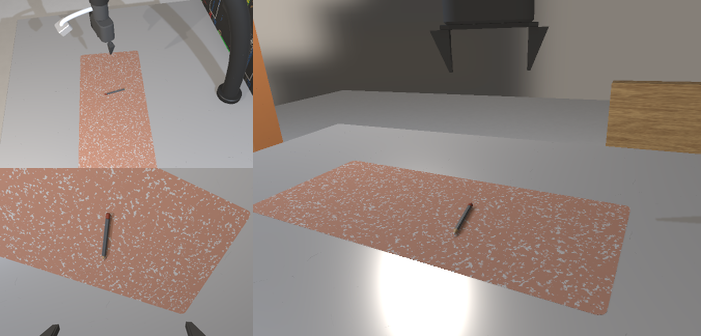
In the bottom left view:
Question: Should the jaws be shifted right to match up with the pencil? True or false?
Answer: False.

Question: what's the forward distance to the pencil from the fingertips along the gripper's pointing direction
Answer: Approx. 20.7 cm.

